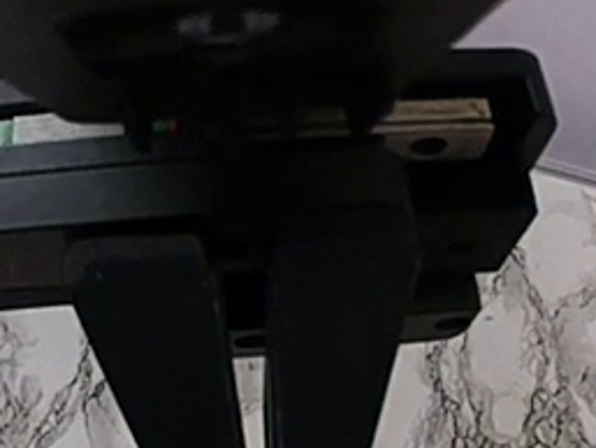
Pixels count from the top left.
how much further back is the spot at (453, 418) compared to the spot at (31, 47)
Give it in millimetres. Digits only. 423
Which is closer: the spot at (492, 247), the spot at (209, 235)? spot at (209, 235)
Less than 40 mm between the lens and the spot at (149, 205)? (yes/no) No.
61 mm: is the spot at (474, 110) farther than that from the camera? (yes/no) Yes.
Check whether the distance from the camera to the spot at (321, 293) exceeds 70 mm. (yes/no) Yes.
